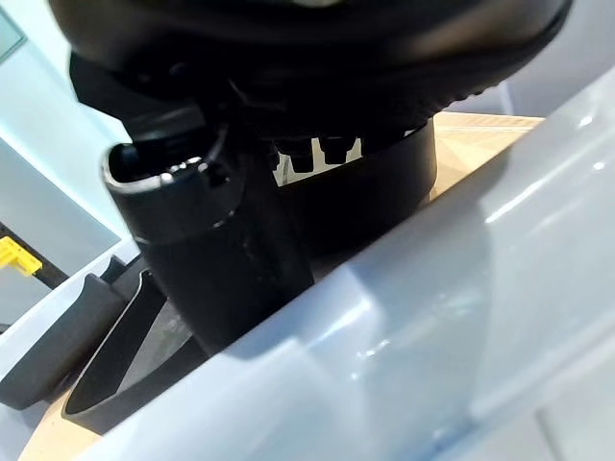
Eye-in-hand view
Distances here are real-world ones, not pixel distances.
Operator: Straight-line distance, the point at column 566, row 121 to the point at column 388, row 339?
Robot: About 0.063m.
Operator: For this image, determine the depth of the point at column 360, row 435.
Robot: About 0.060m.
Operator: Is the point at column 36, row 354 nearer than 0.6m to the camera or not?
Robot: Yes.
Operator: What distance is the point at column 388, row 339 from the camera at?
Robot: About 0.062m.
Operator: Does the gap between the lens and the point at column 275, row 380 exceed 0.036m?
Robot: Yes.
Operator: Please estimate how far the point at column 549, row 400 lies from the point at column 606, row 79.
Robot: About 0.075m.
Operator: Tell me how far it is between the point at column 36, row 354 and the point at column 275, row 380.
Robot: About 0.422m.
